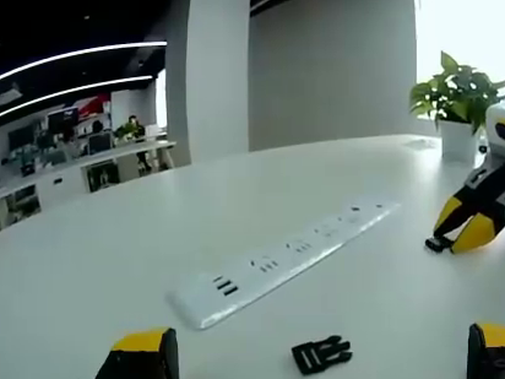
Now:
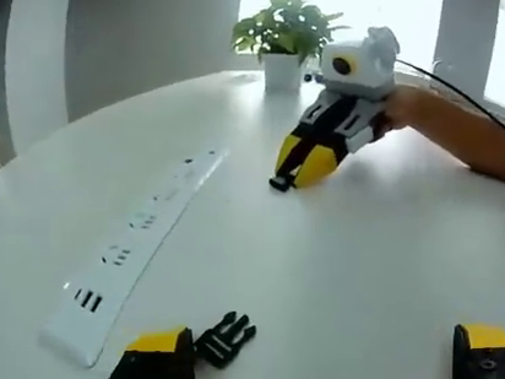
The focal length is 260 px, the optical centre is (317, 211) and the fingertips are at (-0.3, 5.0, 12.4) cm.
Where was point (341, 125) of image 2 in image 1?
[502, 195]
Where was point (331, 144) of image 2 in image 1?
[491, 214]
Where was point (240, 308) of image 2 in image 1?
[346, 336]
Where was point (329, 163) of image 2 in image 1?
[487, 233]
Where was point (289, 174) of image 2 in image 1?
[445, 237]
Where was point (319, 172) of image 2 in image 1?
[476, 240]
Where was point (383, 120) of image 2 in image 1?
out of view
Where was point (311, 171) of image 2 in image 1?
[469, 238]
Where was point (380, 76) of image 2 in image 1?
out of view
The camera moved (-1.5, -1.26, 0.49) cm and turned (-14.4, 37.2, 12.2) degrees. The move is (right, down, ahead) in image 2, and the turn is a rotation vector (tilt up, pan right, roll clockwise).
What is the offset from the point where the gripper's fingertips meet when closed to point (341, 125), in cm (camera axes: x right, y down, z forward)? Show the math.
In image 1: (502, 195)
Lens distortion: too large to triangulate
Depth: about 26.8 cm
Right of the camera: about 2.6 cm
Down from the camera: about -9.3 cm
Offset = (right, down, depth) - fingertips = (2.6, -9.3, 26.8) - (-0.3, 5.0, 12.4) = (2.9, -14.3, 14.4) cm
Between the fingers? no
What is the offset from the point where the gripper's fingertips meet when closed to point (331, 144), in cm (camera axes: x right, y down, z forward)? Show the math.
In image 1: (491, 214)
Lens distortion: too large to triangulate
Depth: about 25.9 cm
Right of the camera: about 1.4 cm
Down from the camera: about -6.9 cm
Offset = (right, down, depth) - fingertips = (1.4, -6.9, 25.9) - (-0.3, 5.0, 12.4) = (1.7, -11.9, 13.5) cm
Between the fingers? no
